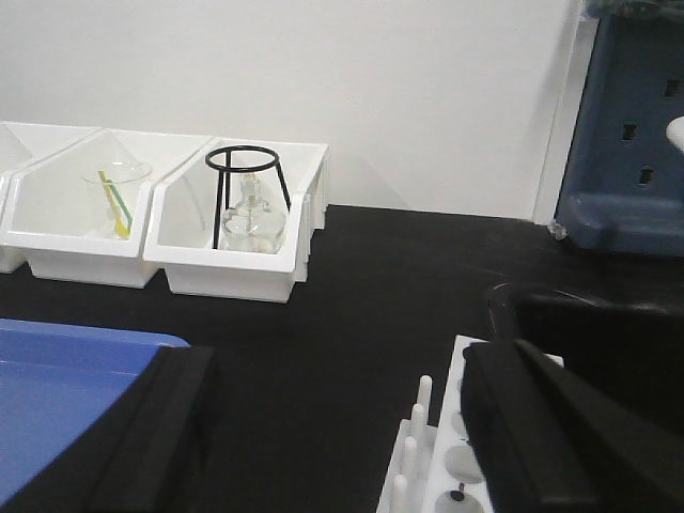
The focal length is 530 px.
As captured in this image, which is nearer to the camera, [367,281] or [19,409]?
[19,409]

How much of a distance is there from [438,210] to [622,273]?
0.250 metres

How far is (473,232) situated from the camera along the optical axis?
27.90 inches

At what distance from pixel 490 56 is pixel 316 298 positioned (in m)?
0.375

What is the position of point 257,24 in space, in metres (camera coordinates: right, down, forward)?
(-0.106, -0.283, 0.686)

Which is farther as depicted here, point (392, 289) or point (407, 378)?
point (392, 289)

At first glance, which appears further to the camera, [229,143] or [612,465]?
[229,143]

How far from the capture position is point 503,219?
747 millimetres

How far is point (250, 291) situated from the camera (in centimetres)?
54.8

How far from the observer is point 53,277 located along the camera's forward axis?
58.2 cm

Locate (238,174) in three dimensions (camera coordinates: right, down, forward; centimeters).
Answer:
(-10.8, -7.4, 57.2)

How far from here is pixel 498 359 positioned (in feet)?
0.337

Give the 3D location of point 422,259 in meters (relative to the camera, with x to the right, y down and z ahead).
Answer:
(0.102, 0.019, 0.642)

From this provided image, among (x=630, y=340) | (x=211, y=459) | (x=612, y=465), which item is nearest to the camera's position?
(x=612, y=465)

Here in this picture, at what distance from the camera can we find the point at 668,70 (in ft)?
2.010

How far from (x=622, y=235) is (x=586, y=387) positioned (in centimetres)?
60.4

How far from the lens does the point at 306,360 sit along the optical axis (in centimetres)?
47.6

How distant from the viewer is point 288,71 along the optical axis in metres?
0.707

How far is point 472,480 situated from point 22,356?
39.2 cm

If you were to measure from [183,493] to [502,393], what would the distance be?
5.6cm

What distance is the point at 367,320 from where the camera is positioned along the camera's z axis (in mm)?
531

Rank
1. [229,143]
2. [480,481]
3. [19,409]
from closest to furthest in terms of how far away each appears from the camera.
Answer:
[480,481] < [19,409] < [229,143]

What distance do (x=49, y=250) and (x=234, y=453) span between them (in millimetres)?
305
